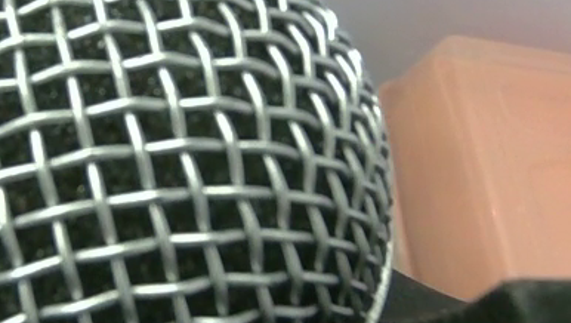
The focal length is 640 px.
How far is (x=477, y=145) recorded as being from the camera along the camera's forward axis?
524 mm

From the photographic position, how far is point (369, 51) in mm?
696

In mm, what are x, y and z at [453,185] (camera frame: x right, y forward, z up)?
(127, 530, -17)

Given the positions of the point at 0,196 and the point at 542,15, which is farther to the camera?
the point at 542,15

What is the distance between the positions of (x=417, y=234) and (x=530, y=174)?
3.89 inches

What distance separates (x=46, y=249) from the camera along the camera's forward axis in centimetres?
5.4

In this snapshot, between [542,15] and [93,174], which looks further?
[542,15]

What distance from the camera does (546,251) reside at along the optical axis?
0.493 m

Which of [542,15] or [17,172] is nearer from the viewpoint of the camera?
[17,172]

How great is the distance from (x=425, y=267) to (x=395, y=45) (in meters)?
0.246

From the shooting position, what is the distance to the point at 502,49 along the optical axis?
1.938 feet

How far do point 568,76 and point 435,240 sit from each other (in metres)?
0.196

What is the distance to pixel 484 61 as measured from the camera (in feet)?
1.880

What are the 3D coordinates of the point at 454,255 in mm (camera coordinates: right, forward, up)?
(123, 519, -69)

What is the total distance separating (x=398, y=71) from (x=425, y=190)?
0.191m

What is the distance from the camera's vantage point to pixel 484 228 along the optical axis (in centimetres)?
49.7

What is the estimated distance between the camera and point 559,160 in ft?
1.775

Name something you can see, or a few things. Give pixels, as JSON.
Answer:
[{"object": "silver-headed microphone", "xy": [108, 185]}]
